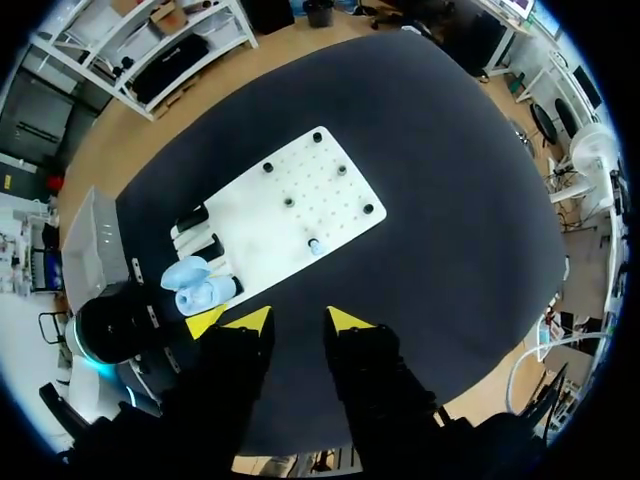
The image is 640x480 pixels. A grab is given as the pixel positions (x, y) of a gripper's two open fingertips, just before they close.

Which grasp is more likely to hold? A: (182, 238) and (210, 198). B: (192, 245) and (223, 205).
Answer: A

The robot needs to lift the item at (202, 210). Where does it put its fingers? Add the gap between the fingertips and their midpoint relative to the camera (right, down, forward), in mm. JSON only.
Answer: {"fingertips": [[193, 208], [200, 231]], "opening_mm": 41, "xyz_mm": [-166, -21, 289]}

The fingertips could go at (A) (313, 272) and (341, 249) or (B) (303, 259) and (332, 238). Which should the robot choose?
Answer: B

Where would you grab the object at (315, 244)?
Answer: [[314, 261], [321, 233]]

